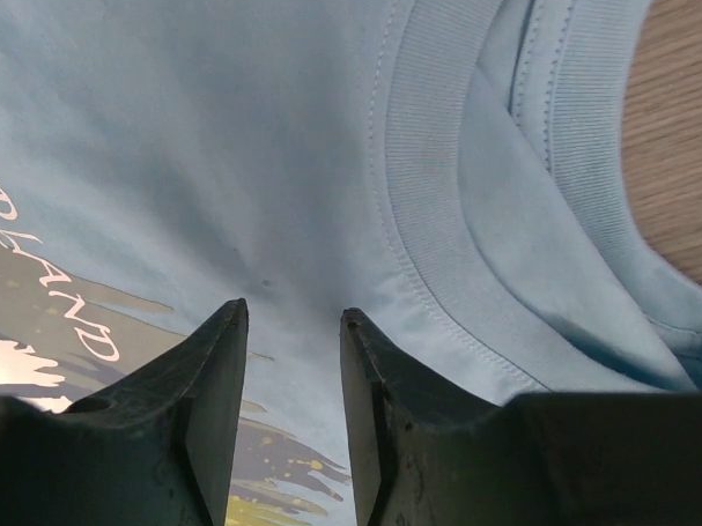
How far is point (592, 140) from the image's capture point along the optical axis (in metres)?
0.14

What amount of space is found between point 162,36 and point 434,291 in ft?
0.35

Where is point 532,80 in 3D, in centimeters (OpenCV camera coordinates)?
(4.6, -4.7, 13.2)

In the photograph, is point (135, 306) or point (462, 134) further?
point (135, 306)

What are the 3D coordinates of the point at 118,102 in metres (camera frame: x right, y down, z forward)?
(-0.064, -0.045, 0.132)

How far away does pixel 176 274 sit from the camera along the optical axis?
15.9 centimetres

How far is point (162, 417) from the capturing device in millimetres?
64

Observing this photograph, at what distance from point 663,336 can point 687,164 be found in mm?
50

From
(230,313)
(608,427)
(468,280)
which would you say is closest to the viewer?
(608,427)

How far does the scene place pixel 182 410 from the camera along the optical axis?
7.1 cm

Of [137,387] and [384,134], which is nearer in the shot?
[137,387]

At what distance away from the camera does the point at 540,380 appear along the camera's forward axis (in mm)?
170

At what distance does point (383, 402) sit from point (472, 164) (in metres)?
0.08

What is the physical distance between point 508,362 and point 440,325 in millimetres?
27

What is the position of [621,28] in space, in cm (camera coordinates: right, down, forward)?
(6.5, -5.6, 12.6)

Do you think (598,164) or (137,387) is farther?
(598,164)

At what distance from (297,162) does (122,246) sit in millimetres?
64

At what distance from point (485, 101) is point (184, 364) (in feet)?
0.33

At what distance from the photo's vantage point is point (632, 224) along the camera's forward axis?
0.14m

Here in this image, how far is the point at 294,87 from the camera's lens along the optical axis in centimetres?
13.1

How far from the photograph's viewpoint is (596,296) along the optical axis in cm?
15.3

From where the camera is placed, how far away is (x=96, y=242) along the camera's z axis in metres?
0.15

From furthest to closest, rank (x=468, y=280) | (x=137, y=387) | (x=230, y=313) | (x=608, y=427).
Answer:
(x=468, y=280), (x=230, y=313), (x=137, y=387), (x=608, y=427)
